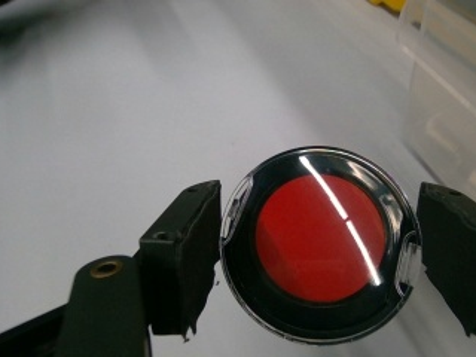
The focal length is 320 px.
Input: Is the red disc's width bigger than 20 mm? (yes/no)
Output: Yes.
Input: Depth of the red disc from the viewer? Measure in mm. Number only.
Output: 86
